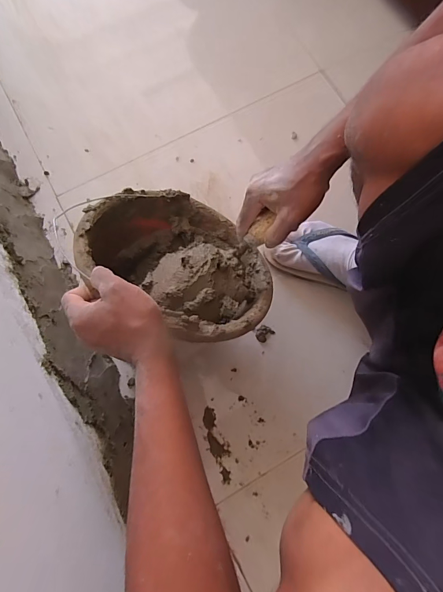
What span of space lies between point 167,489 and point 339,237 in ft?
1.629

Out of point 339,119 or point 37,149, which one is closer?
point 339,119

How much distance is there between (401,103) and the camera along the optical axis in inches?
8.44

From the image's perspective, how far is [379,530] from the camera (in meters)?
0.232

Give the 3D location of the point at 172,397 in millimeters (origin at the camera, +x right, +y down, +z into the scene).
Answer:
(-42, 85, 305)

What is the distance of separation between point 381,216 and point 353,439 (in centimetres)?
20.5

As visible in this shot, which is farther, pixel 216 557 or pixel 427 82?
pixel 216 557

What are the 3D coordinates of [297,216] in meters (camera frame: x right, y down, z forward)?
(0.084, -0.090, 0.397)

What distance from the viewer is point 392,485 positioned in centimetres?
26.4

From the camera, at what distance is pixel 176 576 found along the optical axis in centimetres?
22.1

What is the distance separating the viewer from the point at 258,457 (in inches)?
22.98

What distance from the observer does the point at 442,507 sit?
0.803 ft

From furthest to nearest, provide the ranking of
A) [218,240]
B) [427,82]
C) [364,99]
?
[218,240]
[364,99]
[427,82]

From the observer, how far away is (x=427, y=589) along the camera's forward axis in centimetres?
20.0

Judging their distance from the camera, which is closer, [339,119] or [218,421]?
[339,119]

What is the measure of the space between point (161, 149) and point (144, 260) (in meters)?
0.262

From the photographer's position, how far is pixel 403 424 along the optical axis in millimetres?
333

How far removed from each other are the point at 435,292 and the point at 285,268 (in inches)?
12.86

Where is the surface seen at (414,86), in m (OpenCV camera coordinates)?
(0.113, -0.123, 0.206)

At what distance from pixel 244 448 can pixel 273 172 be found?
0.425 meters

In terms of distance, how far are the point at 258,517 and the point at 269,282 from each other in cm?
36.8

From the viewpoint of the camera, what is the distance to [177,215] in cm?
53.9

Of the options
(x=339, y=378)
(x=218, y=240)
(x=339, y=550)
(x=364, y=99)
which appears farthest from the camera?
(x=339, y=378)
